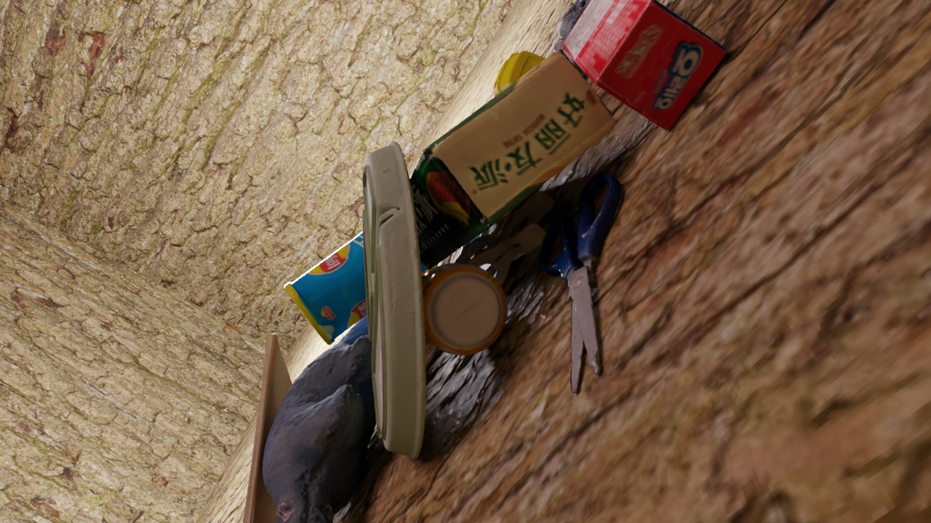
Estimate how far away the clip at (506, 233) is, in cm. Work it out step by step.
Edges: (456, 263), (547, 194)
Physical size: about 8.9 cm
Size in the image = sqrt((547 - 456)^2 + (263 - 194)^2) = 114 px
Focal length: about 670 px
Distance = focal length * physical size / size in the image = 670 * 8.9 / 114 = 52.3 cm
